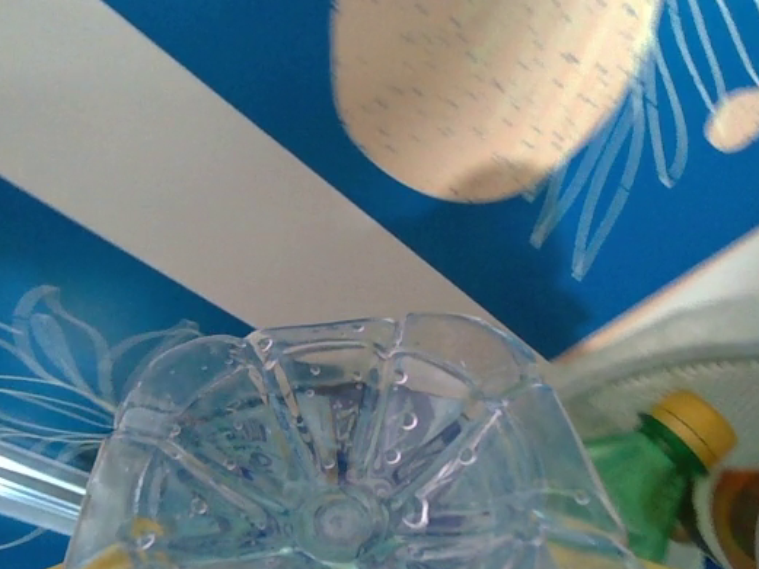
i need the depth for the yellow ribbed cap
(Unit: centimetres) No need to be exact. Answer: 21
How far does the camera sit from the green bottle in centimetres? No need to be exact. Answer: 22
